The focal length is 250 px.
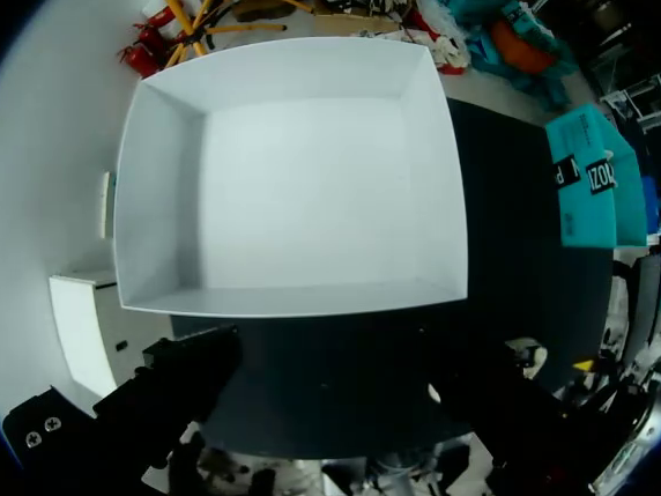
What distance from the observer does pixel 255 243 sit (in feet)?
1.124

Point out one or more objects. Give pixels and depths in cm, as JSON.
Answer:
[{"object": "whole shoebox", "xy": [287, 182], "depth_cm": 34.1}]

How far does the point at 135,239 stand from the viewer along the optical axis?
235 millimetres

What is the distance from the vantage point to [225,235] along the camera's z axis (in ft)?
1.119

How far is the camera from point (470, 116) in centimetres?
34.7

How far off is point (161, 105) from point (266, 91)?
0.167 m

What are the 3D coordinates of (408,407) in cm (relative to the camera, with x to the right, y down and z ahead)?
(14.1, 28.7, 35.5)

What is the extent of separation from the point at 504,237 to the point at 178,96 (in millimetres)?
582

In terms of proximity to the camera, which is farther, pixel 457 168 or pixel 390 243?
pixel 390 243

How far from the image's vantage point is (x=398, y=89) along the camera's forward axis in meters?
0.307

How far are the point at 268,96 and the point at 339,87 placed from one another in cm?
10.9

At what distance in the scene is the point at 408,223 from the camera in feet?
1.137

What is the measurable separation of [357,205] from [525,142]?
1.309 feet

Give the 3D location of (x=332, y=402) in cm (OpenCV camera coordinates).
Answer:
(0.4, 26.0, 35.2)

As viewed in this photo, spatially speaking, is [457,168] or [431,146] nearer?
[457,168]

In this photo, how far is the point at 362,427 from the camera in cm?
35.5

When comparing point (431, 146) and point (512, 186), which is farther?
point (512, 186)

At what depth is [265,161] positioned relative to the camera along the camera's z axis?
339 mm
